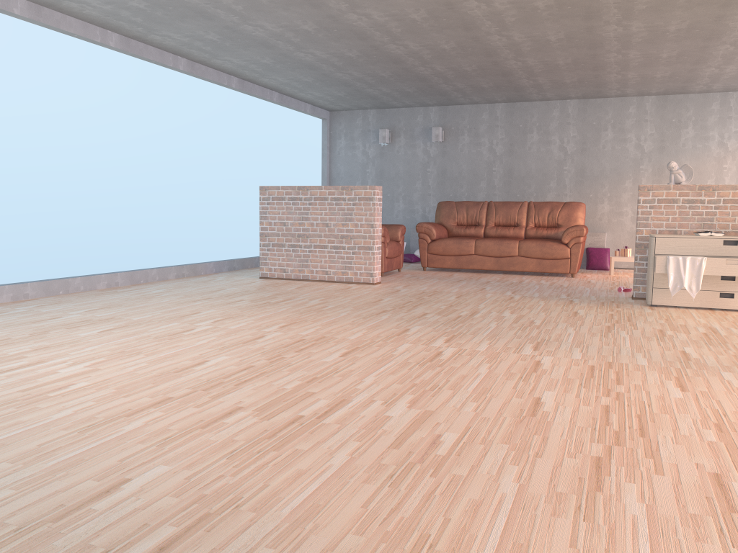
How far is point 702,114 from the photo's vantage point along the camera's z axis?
8.81m

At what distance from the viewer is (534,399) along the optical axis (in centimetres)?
266

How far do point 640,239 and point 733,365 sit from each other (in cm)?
273

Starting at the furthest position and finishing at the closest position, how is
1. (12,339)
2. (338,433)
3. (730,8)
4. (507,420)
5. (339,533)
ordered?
1. (730,8)
2. (12,339)
3. (507,420)
4. (338,433)
5. (339,533)

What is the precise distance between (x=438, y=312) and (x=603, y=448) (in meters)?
2.92

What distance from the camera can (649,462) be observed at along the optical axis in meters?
1.99

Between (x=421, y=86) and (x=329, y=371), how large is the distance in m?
6.31

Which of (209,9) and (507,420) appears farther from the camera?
(209,9)

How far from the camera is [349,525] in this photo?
1562 millimetres

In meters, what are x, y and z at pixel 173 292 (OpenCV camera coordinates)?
(-1.83, 0.15, 5.97)

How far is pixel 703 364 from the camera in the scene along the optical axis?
10.9ft

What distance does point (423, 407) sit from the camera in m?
2.52

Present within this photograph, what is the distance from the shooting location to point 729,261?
5.04m

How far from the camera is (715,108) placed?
8.75 m

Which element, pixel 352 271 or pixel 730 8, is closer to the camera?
pixel 730 8

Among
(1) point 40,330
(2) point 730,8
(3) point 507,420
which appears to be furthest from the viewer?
(2) point 730,8

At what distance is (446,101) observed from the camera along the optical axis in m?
9.72

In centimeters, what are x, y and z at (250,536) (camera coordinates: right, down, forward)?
(-28, 61, 151)

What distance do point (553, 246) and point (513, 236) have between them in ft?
2.77

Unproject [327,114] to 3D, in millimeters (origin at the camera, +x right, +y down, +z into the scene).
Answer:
(-696, -2717, 10734)

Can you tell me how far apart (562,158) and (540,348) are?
6.51 m

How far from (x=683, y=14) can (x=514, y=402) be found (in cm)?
440
